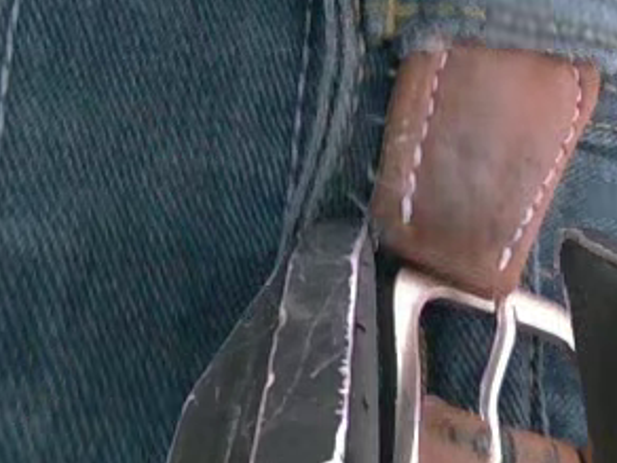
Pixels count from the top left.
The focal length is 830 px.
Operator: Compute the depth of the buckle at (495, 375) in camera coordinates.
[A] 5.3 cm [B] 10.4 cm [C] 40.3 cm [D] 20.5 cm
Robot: B
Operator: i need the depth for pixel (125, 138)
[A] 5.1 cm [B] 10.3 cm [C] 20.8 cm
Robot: B
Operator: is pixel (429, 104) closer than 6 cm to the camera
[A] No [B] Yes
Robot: A
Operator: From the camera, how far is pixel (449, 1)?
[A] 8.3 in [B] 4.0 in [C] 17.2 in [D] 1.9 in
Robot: B
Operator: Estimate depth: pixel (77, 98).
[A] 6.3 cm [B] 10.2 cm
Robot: B
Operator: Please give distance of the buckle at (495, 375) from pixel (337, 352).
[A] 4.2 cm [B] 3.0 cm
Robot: A
